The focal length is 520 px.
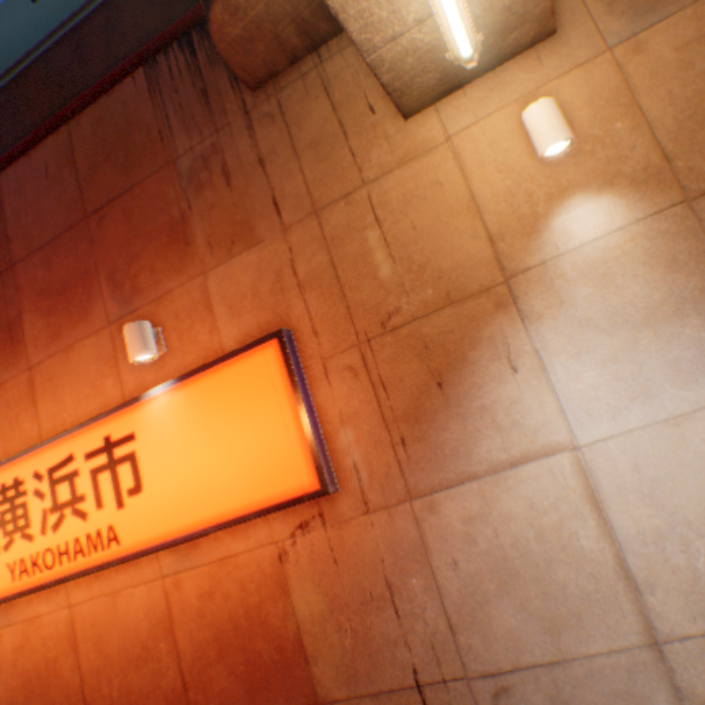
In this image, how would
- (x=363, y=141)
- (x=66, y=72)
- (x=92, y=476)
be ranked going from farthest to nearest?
(x=66, y=72), (x=92, y=476), (x=363, y=141)

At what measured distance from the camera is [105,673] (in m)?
6.04

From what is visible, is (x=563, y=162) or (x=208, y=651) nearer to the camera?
(x=563, y=162)

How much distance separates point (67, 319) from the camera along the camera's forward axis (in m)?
6.84

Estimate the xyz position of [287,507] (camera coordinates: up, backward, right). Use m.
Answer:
(-1.54, -5.25, -0.64)

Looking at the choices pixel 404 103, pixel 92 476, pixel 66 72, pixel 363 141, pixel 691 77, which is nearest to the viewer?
pixel 691 77

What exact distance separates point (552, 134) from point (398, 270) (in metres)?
1.74

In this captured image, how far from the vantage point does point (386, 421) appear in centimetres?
489

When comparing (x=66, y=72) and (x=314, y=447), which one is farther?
(x=66, y=72)

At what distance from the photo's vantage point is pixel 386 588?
475 cm

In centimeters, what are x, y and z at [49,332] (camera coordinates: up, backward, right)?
(26, -696, -394)

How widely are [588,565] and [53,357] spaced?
21.5 feet

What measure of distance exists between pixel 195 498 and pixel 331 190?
11.4ft

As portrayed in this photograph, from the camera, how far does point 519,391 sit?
4.40 m

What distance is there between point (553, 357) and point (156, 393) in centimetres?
415

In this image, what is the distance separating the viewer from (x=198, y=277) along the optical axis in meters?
5.99

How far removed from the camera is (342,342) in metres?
5.15

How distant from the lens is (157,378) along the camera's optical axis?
6111mm

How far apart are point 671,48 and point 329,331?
377 cm

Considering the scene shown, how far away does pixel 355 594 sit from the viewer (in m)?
4.87

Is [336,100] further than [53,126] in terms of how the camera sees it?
No

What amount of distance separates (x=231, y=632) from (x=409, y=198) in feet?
15.3

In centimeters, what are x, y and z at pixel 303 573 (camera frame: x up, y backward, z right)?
(-212, -511, -47)
